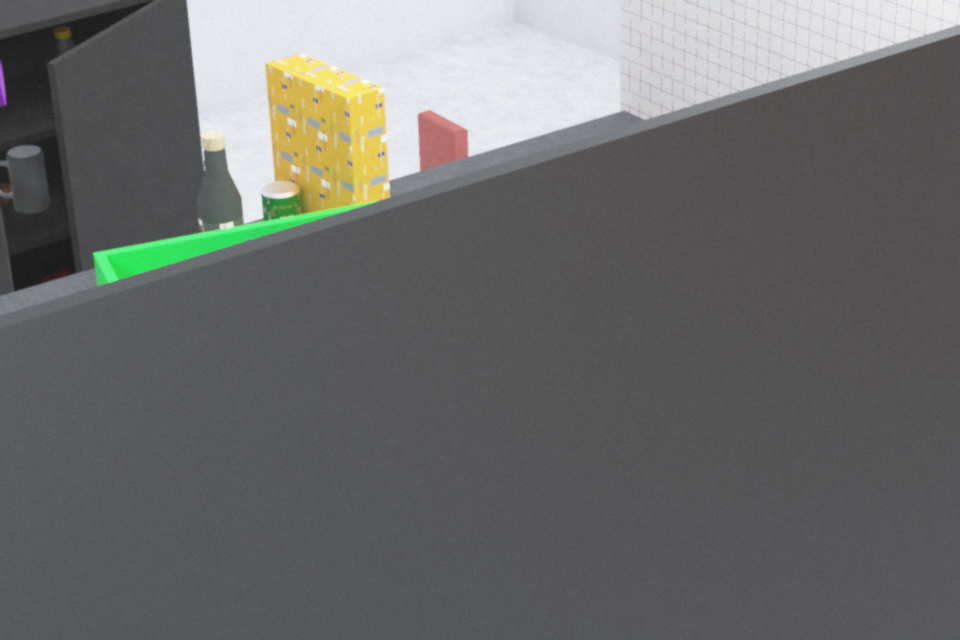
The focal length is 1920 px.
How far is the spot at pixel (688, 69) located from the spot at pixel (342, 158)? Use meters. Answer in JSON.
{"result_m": 0.72}
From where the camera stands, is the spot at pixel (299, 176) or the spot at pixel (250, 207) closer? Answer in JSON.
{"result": "spot at pixel (299, 176)"}
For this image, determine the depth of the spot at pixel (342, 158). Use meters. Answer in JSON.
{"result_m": 2.53}
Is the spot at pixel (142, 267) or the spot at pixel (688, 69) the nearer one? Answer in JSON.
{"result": "spot at pixel (142, 267)"}
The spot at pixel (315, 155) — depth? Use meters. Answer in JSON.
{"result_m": 2.58}
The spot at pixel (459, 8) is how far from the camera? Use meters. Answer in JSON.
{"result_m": 6.15}
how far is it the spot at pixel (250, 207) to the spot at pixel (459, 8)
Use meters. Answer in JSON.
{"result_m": 1.39}
